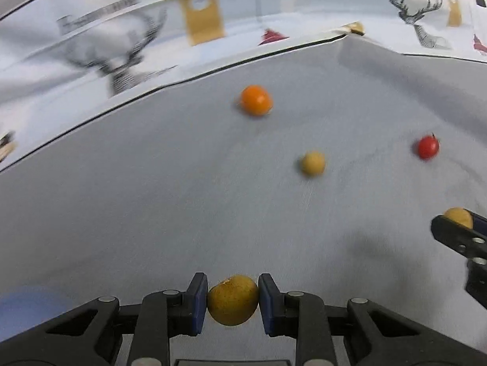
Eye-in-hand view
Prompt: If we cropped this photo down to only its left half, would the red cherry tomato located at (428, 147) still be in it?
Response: no

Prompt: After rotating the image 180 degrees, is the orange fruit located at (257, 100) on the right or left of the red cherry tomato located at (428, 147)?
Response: right

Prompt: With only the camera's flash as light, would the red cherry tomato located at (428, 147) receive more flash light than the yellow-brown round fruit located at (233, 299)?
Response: no

